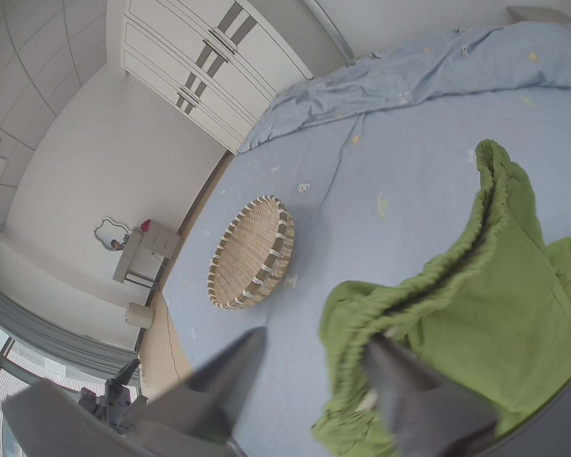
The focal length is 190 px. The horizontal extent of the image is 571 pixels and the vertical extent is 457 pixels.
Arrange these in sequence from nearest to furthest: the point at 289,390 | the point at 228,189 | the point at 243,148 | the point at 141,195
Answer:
1. the point at 289,390
2. the point at 228,189
3. the point at 243,148
4. the point at 141,195

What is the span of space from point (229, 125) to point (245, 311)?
1.871 metres

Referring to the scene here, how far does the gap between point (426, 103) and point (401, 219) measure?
334 millimetres

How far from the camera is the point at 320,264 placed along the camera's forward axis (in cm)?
35.0

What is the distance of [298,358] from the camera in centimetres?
28.6

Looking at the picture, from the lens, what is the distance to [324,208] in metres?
0.411

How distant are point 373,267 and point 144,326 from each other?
3.474 meters

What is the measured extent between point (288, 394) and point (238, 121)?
1.947 m

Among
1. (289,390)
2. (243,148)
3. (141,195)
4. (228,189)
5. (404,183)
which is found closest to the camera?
(289,390)

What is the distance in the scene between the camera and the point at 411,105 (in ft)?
1.216

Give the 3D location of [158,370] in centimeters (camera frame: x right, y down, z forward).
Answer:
(-165.0, 175.9, 184.7)

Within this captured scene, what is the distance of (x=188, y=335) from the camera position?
561mm

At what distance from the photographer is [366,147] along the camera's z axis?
414 mm

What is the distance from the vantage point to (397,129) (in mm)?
371

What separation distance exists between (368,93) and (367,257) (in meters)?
0.488

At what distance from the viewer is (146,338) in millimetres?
2492

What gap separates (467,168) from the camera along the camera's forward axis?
22.5cm

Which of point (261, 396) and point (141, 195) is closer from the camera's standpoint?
point (261, 396)

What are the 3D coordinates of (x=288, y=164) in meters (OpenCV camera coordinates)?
(0.006, -0.217, 0.634)

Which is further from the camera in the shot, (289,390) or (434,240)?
(289,390)

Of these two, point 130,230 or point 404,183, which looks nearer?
point 404,183

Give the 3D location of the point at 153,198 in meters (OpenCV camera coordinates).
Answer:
(-1.985, -0.445, 2.576)

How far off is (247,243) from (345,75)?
0.754 metres
